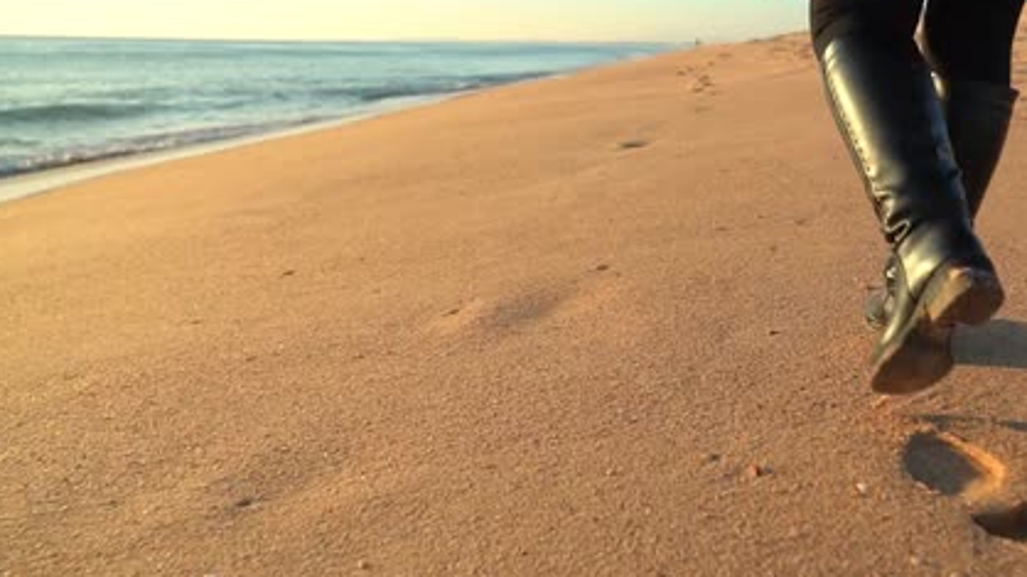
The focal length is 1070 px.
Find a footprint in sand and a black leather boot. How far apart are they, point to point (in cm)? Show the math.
Footprint in sand: at (979, 487), depth ≈ 113.9 cm
Black leather boot: at (910, 207), depth ≈ 121.7 cm
Offset in the image plane ≈ 30.5 cm
Depth offset = 121.7 - 113.9 = 7.8 cm
Distance = sqrt(offset in the image plane^2 + depth offset^2) = sqrt(30.5^2 + 7.8^2) = 31.5 cm
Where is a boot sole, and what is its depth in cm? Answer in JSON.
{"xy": [937, 330], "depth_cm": 116.8}
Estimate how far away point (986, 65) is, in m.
1.433
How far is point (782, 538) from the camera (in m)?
1.049
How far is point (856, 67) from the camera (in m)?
1.313
